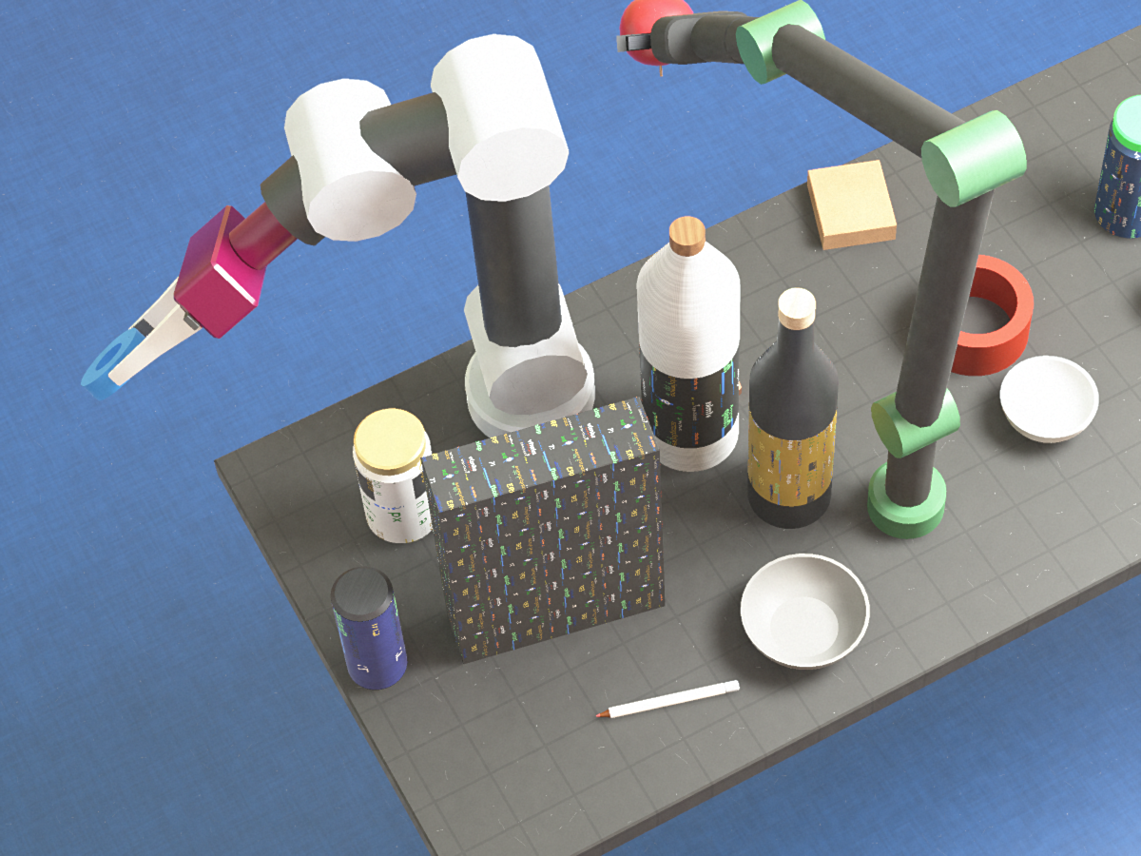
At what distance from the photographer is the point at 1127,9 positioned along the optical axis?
389.5cm

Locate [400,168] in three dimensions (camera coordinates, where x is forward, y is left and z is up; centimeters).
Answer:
(227.0, 13.8, 21.0)

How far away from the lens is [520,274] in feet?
7.827

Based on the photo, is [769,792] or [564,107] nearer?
[769,792]

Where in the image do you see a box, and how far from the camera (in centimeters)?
[548, 529], 231.5 centimeters

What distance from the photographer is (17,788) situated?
333.0cm

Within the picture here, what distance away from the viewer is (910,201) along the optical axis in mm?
2713

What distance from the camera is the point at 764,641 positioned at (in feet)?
8.039

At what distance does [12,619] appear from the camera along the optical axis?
11.331ft

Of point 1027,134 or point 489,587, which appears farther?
point 1027,134

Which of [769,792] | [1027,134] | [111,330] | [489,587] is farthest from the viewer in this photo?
[111,330]

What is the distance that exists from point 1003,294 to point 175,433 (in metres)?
1.338

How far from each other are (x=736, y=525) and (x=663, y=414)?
4.97 inches

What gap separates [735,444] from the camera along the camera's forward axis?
257.3 cm

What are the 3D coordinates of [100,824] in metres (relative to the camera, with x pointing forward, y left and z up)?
(3.300, 0.555, -0.468)

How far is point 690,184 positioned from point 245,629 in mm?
871

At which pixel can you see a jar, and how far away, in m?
(393, 475), 2.432 m

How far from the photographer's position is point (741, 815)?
3.269m

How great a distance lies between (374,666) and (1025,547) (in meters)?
0.592
